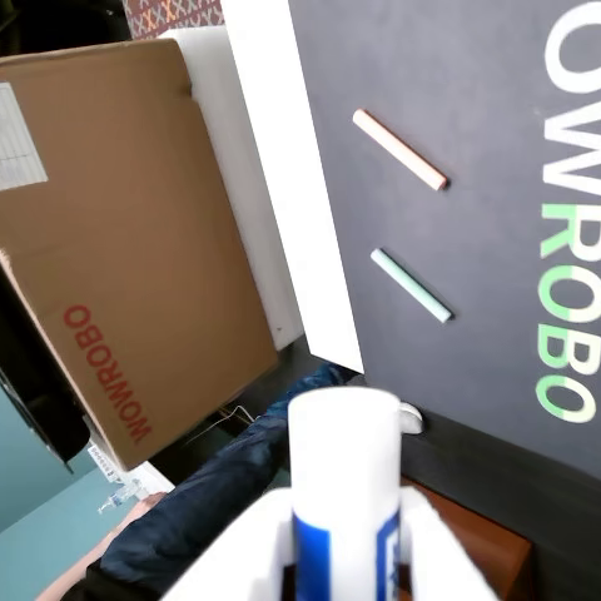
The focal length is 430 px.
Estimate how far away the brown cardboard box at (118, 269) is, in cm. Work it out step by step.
Actual span ≈ 38.7 cm
Endpoints: (50, 52), (172, 440)
Span in the image = √((172 − 50)² + (440 − 52)²) = 407 px
Distance from the camera = focal length × actual span ÷ span in the image = 430 × 38.7 ÷ 407 = 40.9 cm
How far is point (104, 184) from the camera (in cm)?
39.1
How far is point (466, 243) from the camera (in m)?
0.30
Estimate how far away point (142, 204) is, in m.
0.42
